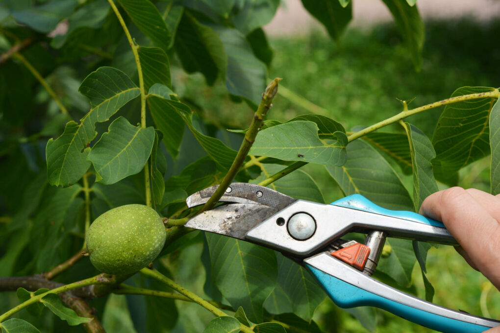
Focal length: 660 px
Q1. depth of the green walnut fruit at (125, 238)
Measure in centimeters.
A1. ~35.1 cm.

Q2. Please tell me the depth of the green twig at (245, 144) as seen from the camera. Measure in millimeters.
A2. ~308 mm.

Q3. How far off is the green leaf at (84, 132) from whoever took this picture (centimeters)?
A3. ~38.8 cm.

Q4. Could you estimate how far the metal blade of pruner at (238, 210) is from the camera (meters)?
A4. ~0.379 m.

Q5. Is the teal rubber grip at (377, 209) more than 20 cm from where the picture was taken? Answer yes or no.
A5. Yes.

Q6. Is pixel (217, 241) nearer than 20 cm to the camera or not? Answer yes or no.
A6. No.

